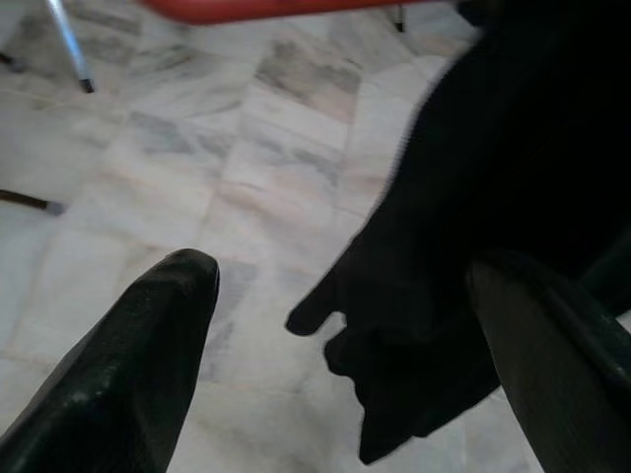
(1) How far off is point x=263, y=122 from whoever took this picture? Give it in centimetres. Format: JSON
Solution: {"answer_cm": 97.5}
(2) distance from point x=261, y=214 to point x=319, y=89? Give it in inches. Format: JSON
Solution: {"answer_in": 17.5}
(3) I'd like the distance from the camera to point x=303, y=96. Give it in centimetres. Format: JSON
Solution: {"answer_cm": 105.4}
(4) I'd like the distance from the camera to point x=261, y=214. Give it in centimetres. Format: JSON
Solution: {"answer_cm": 84.8}
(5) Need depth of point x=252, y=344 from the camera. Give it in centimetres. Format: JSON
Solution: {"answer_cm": 71.4}
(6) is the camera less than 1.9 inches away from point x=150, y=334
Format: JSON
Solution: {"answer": false}
